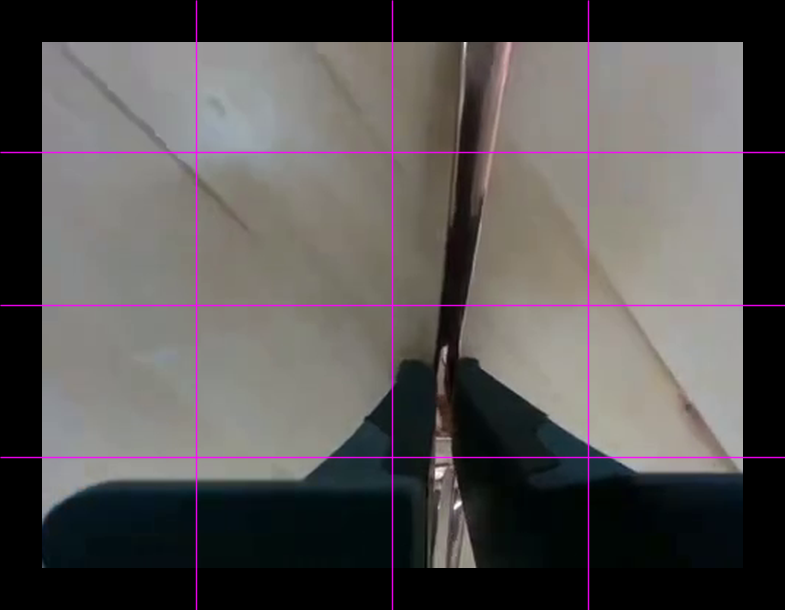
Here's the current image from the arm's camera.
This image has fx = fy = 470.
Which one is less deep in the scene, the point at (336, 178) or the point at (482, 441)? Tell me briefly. Should be the point at (482, 441).
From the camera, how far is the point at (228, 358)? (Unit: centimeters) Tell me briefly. Maybe 10.9 centimeters.
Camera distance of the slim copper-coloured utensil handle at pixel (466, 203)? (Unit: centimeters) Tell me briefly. That's 9.6 centimeters.
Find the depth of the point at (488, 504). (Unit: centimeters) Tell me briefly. Somewhere near 7.2 centimeters.
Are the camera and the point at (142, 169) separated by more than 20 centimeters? No.
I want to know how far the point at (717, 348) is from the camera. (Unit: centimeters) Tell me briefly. I'd say 11.1 centimeters.
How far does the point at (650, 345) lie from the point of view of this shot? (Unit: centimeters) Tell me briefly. About 11.0 centimeters from the camera.
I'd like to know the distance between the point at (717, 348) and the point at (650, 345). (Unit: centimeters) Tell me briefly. 1.7 centimeters or so.
